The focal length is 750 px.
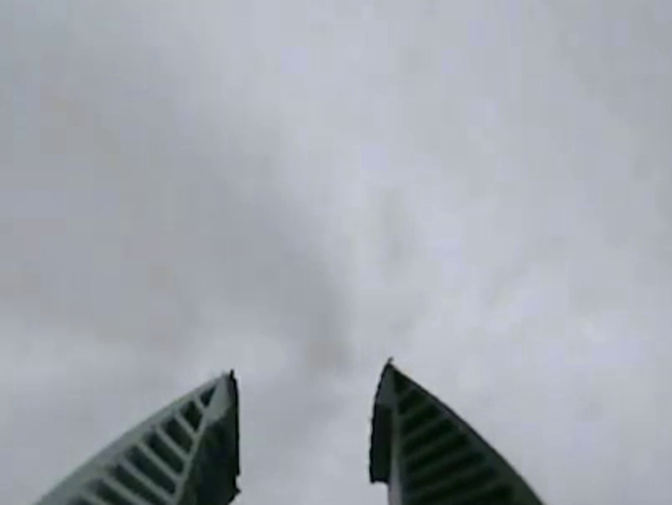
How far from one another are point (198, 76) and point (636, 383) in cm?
9.6

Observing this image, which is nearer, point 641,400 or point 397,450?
point 397,450

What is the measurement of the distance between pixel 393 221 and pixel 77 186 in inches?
2.16

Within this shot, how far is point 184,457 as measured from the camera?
0.102 m

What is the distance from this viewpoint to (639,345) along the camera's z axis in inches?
5.58

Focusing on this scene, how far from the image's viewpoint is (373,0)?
0.415ft

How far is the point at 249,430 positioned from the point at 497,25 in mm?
83

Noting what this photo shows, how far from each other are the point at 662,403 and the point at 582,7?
7.3cm

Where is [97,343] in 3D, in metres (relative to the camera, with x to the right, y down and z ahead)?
(-0.042, 0.016, 0.132)

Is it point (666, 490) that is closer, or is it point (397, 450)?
point (397, 450)

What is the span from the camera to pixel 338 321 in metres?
0.136

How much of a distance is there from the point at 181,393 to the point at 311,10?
0.231 ft

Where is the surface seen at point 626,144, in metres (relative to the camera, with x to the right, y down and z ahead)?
(0.050, -0.019, 0.135)

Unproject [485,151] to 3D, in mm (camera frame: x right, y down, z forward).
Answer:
(26, -17, 133)

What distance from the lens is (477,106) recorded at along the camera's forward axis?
0.131m

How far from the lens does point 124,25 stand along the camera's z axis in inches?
4.84

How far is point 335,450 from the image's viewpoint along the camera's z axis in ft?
0.459

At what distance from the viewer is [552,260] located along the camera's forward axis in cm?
13.7

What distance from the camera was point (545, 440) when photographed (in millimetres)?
143

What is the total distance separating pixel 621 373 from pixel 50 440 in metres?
0.105
